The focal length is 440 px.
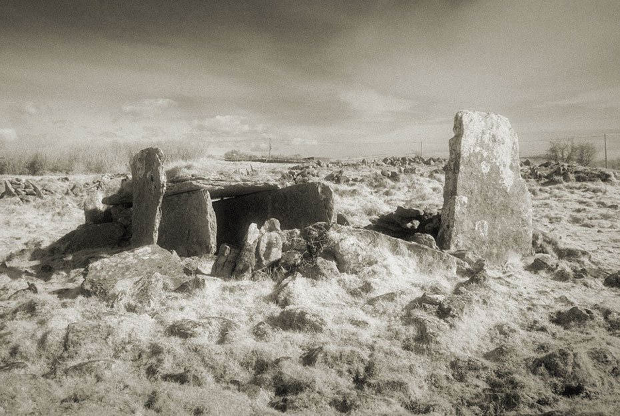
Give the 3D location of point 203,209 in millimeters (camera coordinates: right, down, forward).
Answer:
(-1580, 20, 6539)

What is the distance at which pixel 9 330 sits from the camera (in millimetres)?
4090

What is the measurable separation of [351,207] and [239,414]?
706 cm

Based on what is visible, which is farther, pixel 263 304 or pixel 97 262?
pixel 97 262

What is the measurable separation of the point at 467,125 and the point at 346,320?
357 centimetres

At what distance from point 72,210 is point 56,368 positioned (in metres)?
7.89

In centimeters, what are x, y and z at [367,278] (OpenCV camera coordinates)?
(65, 80, 502)

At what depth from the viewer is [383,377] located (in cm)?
323

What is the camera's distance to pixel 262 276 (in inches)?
205

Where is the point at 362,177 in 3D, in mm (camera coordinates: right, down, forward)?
(1551, -909, 13125)

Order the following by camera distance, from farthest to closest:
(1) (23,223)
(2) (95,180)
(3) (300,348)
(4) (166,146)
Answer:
(4) (166,146)
(2) (95,180)
(1) (23,223)
(3) (300,348)

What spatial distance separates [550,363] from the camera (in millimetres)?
3281

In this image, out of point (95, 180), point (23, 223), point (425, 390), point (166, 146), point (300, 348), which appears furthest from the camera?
point (166, 146)

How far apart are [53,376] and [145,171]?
12.8 feet

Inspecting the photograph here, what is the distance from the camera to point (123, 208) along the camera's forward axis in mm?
8188

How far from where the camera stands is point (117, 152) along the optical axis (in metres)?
18.2

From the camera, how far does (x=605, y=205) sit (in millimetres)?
9688

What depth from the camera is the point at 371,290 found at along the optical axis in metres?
4.75

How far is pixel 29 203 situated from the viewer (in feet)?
34.5

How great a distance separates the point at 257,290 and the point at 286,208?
2801mm

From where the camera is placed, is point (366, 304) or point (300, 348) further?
point (366, 304)

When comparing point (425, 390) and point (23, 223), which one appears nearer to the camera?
point (425, 390)

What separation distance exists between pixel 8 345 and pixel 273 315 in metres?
2.29
